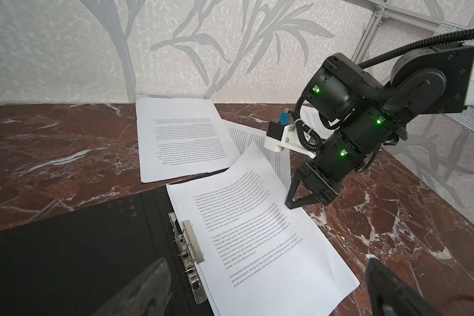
As the wrist camera sees it, which direction, right or left, takes the gripper away from contact with the metal clip bar at [189, 247]?
right
If this image were projected onto a thin translucent screen, which side of the metal clip bar at [189, 247] would the open folder at [75, 241] seem to be on, left or right, to someone standing beside the projector?
left
